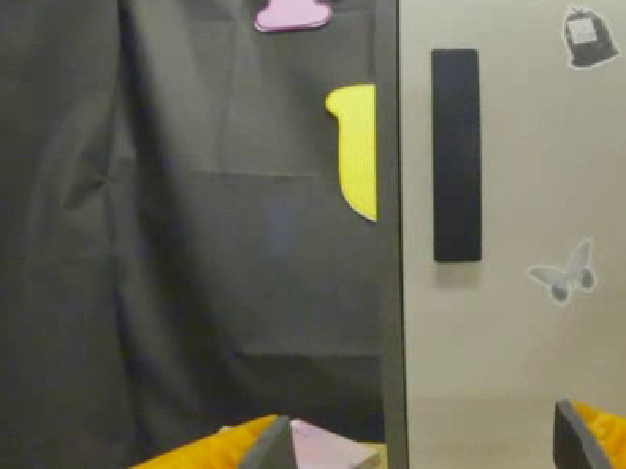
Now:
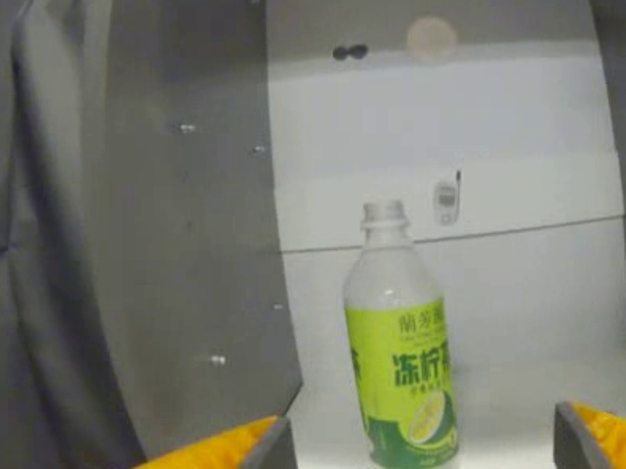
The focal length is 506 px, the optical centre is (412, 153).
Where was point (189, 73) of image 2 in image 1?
hidden
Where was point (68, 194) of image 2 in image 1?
[175, 135]
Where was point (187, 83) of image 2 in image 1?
hidden
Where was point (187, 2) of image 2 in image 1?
out of view
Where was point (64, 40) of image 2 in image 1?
out of view
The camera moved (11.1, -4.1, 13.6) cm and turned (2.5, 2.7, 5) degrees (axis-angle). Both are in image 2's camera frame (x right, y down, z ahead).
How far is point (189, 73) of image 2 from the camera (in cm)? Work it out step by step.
Same point in image 1: hidden, so can't triangulate
Depth by eye ≈ 29.8 cm
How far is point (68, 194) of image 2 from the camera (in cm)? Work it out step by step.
Same point in image 1: (175, 135)
Lens distortion: too large to triangulate
Depth by eye ≈ 76.7 cm
